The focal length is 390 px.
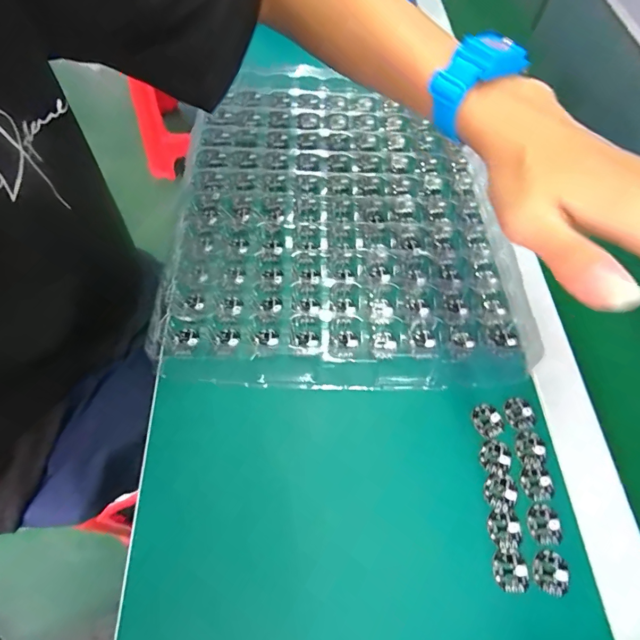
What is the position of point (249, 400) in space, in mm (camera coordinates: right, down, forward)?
(-54, 62, 301)

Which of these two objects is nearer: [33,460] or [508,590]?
[508,590]

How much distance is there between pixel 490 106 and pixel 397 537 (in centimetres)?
27.8

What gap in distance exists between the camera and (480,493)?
27.3 cm

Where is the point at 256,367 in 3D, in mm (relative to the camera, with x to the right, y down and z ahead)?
(-50, 37, 306)

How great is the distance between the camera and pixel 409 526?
0.885ft

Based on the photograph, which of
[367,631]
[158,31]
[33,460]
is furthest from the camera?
[33,460]

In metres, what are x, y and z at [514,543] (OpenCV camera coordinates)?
(0.128, 0.147, 0.257)

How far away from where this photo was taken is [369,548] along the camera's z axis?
264mm

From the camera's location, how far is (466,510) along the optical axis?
26.9 cm

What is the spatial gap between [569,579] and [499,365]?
0.477ft

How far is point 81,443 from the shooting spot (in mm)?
339

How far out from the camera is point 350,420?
0.973ft

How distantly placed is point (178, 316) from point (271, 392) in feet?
0.330

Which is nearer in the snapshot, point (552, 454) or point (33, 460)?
point (552, 454)

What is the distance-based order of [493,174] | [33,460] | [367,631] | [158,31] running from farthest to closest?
[33,460]
[158,31]
[367,631]
[493,174]

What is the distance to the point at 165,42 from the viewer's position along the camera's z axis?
27.5 centimetres

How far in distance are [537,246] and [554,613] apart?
226mm

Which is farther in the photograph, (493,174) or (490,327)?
(490,327)

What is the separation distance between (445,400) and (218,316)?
0.195 metres

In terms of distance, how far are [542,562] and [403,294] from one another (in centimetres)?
21.0

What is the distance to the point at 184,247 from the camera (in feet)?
1.153

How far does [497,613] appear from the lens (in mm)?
239
